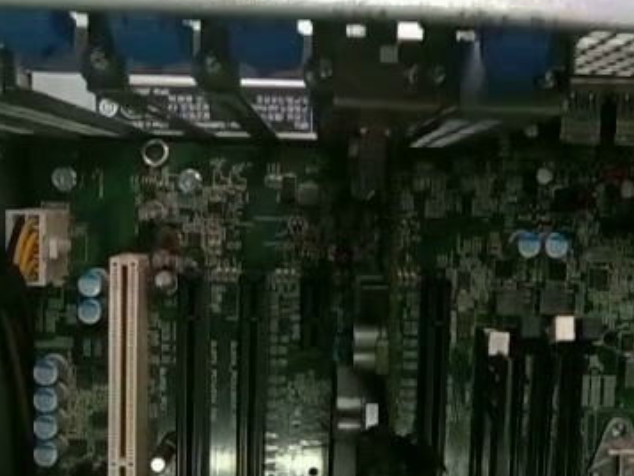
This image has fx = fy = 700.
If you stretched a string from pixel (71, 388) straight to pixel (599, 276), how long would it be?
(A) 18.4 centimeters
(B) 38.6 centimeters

(A)

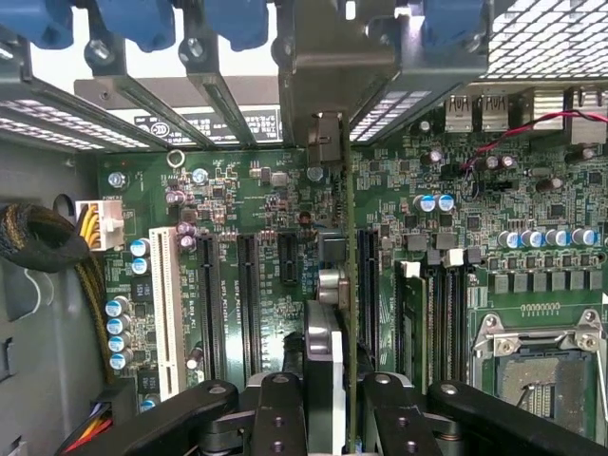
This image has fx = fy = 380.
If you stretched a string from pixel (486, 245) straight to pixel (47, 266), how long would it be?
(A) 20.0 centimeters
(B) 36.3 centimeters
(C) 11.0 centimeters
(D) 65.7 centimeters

(A)

